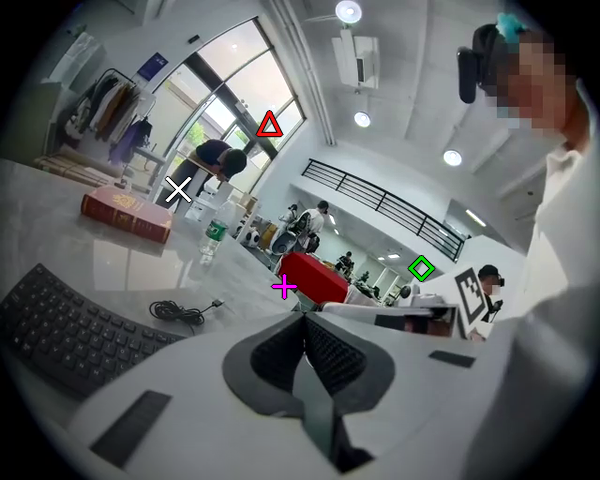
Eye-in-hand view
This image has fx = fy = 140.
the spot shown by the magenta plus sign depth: 62 centimeters.
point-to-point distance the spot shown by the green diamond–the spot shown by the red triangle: 578 centimeters.
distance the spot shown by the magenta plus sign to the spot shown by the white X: 125 centimeters.
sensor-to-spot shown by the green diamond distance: 315 centimeters.
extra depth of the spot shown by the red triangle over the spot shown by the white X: 220 centimeters.
